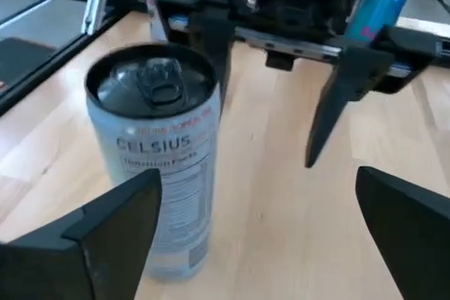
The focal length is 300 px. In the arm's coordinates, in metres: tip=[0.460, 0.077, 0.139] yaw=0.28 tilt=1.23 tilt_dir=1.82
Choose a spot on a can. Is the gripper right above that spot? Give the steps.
Can: pixel (152, 87)
Spot straight below the gripper: below the image
Offset right in the image ~ -0.044 m
Offset up in the image ~ 0.038 m
Image right, in the arm's axes = (cos(yaw), sin(yaw)) = (cos(0.28), sin(0.28)) = (0.961, 0.276)
Image up, in the arm's axes = (-sin(yaw), cos(yaw)) = (-0.276, 0.961)
Move = offset right * image right + offset up * image up = -0.044 * (0.961, 0.276) + 0.038 * (-0.276, 0.961) = (-0.053, 0.024) m
Target = tip + move = (0.460, 0.077) + (-0.053, 0.024) = (0.407, 0.101) m
Length of the move = sqrt((-0.053)**2 + 0.024**2) = 0.058 m
Lined up (within 0.02 m)? 0.058 >= 0.02, so no
